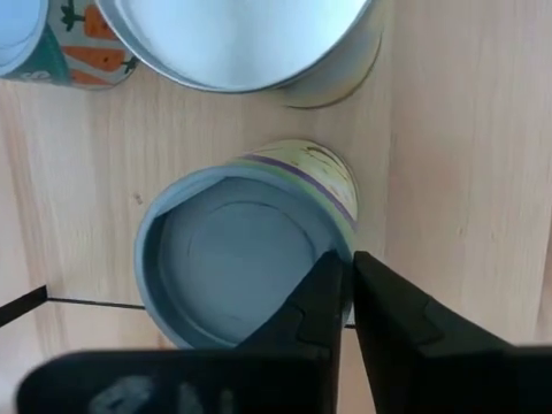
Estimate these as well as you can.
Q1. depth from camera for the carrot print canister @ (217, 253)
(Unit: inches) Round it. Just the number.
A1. 4

